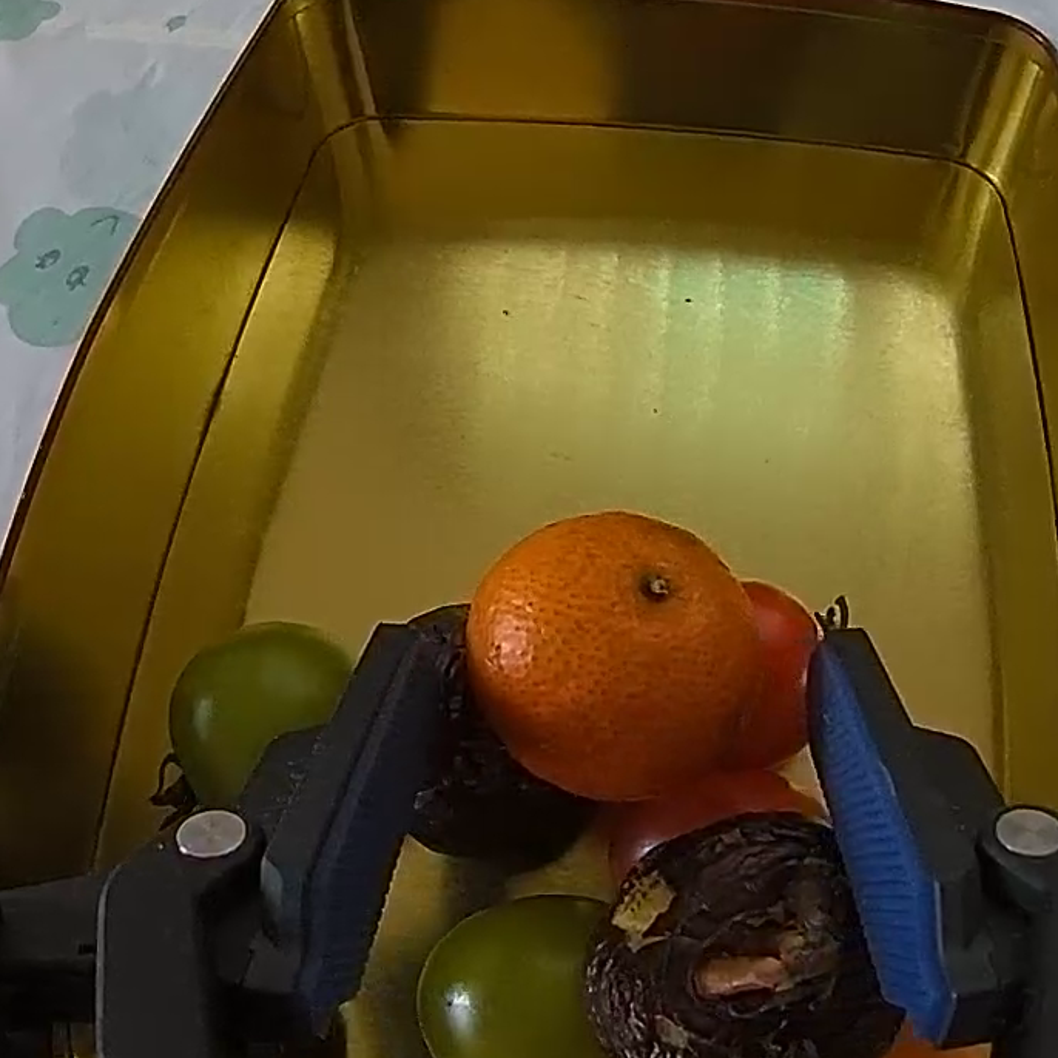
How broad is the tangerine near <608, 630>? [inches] around 1.4 inches
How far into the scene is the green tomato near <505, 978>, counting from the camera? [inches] around 4.3 inches
